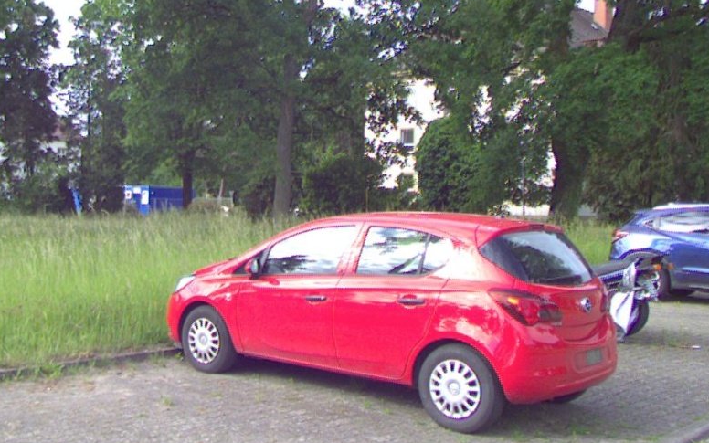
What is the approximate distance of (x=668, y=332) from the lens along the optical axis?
458 inches

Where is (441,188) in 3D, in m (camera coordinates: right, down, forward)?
(5.12, -1.98, 58.28)

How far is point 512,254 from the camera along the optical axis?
678 centimetres

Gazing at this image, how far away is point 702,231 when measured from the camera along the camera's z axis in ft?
52.6

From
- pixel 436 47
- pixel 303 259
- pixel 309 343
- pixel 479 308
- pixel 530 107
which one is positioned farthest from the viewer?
pixel 530 107

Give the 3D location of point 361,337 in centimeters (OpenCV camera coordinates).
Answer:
(3, 86, 719)

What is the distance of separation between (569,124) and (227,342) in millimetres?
28650

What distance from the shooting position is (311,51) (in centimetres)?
3403

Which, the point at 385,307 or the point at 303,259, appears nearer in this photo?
the point at 385,307

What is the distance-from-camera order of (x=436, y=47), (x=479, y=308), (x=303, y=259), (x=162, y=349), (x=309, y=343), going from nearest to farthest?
(x=479, y=308), (x=309, y=343), (x=303, y=259), (x=162, y=349), (x=436, y=47)

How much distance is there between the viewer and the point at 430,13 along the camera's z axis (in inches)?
1132

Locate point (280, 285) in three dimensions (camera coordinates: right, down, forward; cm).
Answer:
(-62, 51, 765)

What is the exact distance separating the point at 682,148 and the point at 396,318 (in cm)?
5062

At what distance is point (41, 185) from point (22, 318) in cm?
4313

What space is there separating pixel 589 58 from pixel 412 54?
8.82 metres

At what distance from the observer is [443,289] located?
6.81m

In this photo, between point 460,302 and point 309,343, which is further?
point 309,343

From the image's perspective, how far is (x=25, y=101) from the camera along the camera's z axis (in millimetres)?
51866

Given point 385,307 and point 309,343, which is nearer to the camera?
point 385,307

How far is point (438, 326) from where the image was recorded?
6792 mm

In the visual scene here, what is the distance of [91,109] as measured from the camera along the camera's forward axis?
52238 millimetres

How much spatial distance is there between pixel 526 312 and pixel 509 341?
0.74 feet

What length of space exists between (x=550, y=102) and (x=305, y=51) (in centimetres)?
902
